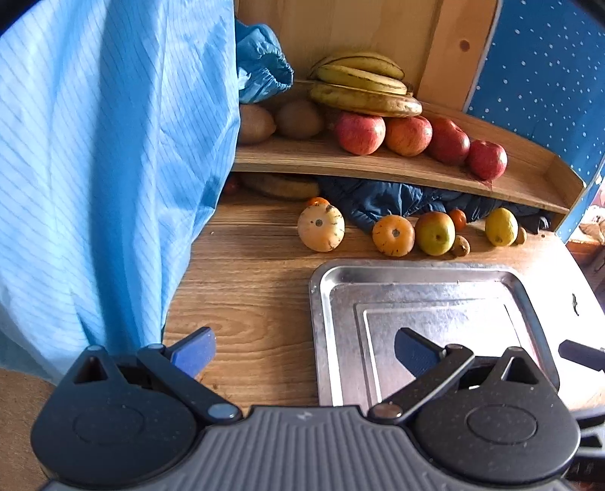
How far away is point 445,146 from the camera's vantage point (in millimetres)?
356

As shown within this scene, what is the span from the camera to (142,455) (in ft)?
0.125

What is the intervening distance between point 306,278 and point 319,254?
3.9 centimetres

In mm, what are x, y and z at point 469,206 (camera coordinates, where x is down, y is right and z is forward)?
(-89, 278, 403)

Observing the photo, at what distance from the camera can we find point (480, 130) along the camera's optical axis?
422mm

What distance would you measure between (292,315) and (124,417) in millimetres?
236

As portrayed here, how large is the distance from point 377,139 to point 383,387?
11.42 inches

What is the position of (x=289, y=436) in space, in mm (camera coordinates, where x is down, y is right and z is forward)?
(39, -3, 51)

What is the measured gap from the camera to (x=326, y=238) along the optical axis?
29.7 centimetres

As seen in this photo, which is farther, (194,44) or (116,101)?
(194,44)

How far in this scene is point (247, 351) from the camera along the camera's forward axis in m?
0.247

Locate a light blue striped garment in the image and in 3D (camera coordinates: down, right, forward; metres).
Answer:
(106,170), at (-0.060, -0.134, 0.144)

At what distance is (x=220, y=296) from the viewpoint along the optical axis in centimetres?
28.2

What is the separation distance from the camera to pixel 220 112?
0.776ft

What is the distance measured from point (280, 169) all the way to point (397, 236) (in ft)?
0.521

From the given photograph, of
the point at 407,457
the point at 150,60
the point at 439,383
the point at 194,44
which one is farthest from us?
the point at 194,44

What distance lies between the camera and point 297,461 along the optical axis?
0.143 ft
